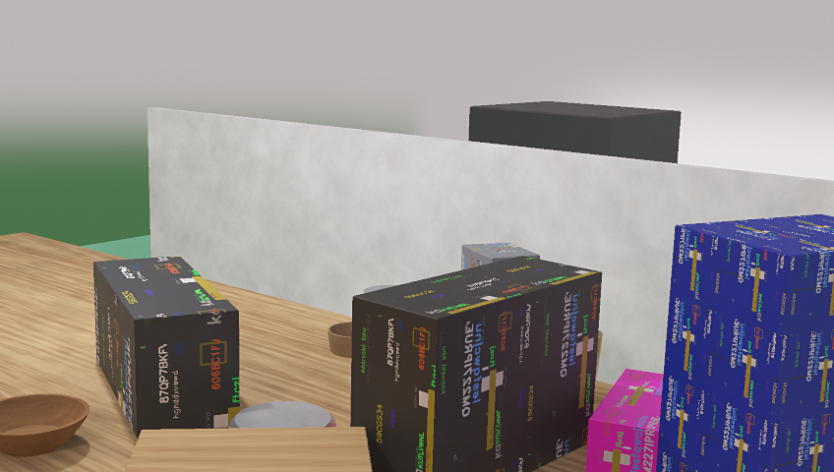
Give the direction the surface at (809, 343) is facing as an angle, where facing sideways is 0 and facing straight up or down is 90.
about 0 deg
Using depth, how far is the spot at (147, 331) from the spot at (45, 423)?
about 12.6 centimetres
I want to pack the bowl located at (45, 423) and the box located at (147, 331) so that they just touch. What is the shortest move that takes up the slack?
about 3.5 centimetres
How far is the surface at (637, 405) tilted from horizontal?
about 0 deg
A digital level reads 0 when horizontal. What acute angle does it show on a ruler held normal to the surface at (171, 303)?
about 90 deg
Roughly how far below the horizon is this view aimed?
about 11 deg
